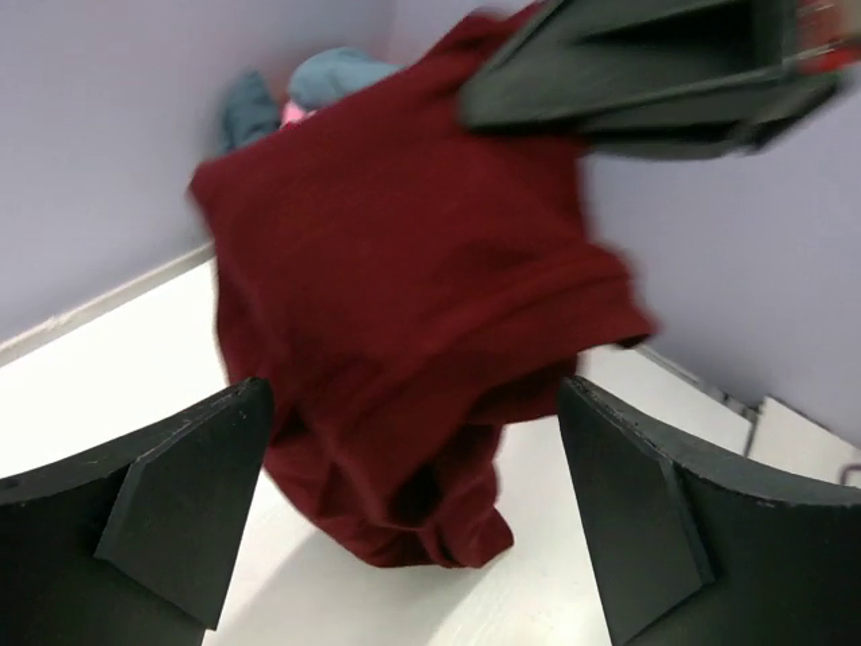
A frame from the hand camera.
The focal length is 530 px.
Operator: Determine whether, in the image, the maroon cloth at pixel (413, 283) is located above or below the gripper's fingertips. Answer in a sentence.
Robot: The maroon cloth at pixel (413, 283) appears above the gripper's fingertips in the image.
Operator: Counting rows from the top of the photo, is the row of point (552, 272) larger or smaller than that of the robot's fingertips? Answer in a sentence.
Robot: The row number is smaller for point (552, 272).
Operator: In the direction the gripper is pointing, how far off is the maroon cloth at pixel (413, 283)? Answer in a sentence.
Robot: The fingertips would draw even with the maroon cloth at pixel (413, 283) after a forward move of 0.015 metres.
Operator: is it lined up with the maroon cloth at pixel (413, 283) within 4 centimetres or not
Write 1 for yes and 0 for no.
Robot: 1
